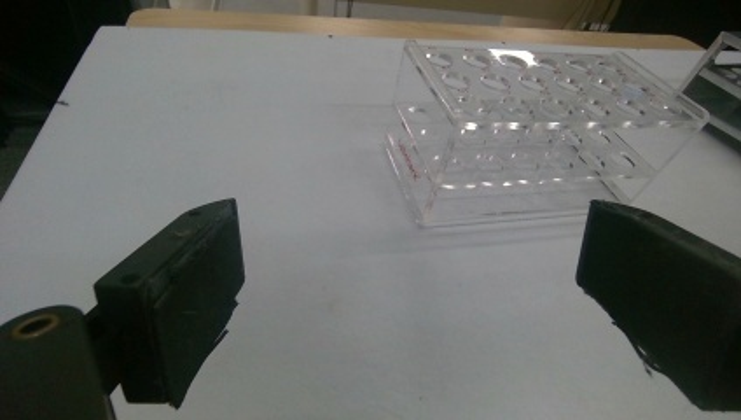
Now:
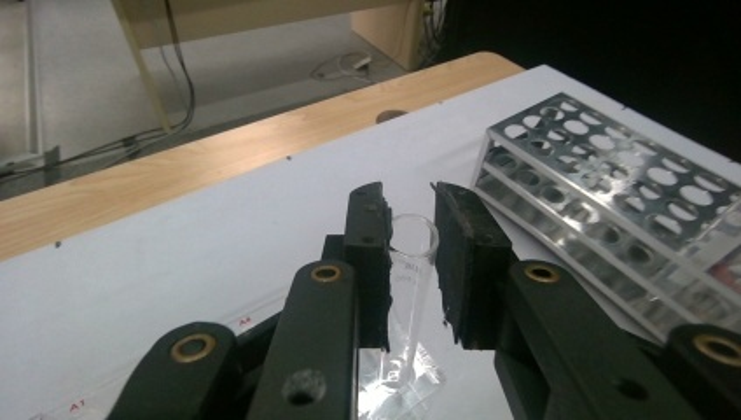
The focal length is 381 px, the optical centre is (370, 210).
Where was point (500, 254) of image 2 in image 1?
on the gripper
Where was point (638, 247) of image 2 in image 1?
out of view
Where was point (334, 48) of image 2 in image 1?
hidden
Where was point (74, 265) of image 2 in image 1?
[343, 49]
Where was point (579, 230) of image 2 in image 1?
out of view
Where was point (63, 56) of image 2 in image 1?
out of view
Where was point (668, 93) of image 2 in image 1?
out of view
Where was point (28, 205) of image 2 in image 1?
[297, 21]
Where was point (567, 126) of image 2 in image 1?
out of view
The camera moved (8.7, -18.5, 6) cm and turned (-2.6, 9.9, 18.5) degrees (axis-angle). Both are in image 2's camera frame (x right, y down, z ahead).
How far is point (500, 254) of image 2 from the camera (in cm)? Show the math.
Match in image 1: it moves with the camera, so can't triangulate
Estimated depth ≈ 7.8 cm
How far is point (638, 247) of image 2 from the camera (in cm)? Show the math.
Match in image 1: out of view, so can't triangulate
Estimated depth ≈ 25.8 cm
